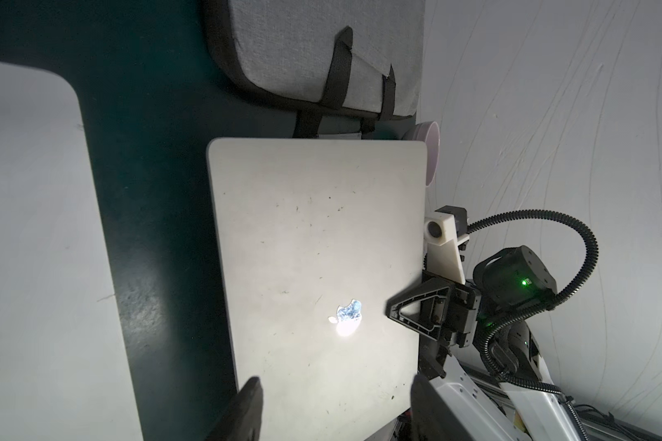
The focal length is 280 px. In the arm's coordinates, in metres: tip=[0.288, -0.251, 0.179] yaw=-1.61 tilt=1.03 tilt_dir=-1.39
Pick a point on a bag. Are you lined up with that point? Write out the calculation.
Bag: pixel (308, 42)
Going straight down, the gripper lands at: (122, 286)
Error right in the image ≈ 0.162 m
Error up in the image ≈ 0.164 m
Image right, in the arm's axes = (cos(yaw), sin(yaw)) = (cos(-1.61), sin(-1.61)) = (-0.039, -0.999)
Image up, in the arm's axes = (-sin(yaw), cos(yaw)) = (0.999, -0.039)
Move = error right * image right + error up * image up = 0.162 * (-0.039, -0.999) + 0.164 * (0.999, -0.039) = (0.158, -0.168) m
Target = tip + move = (0.288, -0.251) + (0.158, -0.168) = (0.446, -0.419) m
Distance to move = sqrt(0.158^2 + (-0.168)^2) = 0.231 m
Lined up (within 0.02 m)? 0.231 >= 0.02, so no
